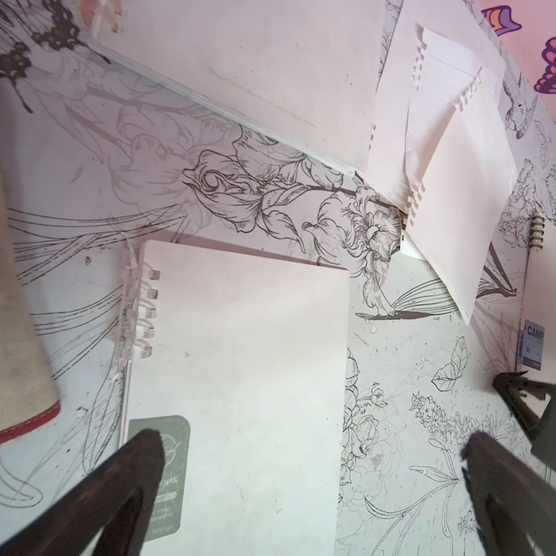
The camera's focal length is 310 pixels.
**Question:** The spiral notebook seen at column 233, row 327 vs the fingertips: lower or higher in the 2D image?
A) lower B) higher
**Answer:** B) higher

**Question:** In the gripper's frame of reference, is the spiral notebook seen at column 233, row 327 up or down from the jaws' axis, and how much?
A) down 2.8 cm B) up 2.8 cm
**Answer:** A) down 2.8 cm

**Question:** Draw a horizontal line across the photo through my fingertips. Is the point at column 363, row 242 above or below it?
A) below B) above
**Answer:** B) above

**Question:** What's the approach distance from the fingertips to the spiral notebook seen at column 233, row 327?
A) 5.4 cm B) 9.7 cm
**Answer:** B) 9.7 cm

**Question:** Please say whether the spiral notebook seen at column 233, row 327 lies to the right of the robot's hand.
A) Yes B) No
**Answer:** B) No

